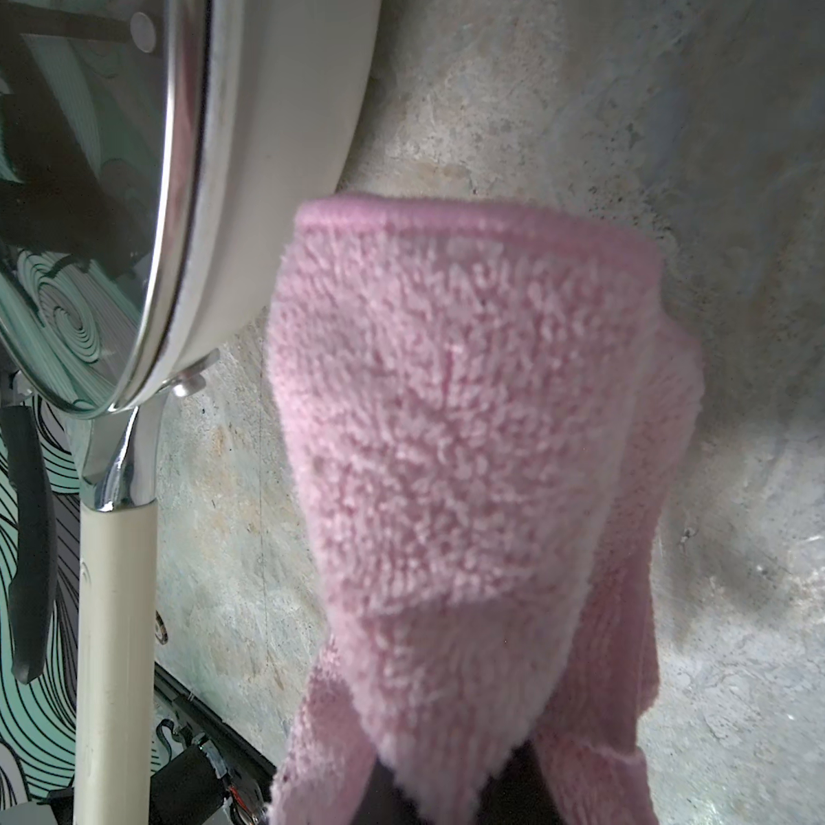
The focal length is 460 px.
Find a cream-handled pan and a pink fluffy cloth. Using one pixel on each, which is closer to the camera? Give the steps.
Cream-handled pan: pixel (172, 95), depth ≈ 8.2 cm
Pink fluffy cloth: pixel (485, 370), depth ≈ 5.6 cm
Comparison: 5.6 < 8.2
Closer to the camera: pink fluffy cloth
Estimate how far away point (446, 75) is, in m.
0.151
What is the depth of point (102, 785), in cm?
19.5
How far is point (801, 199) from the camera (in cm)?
10.5
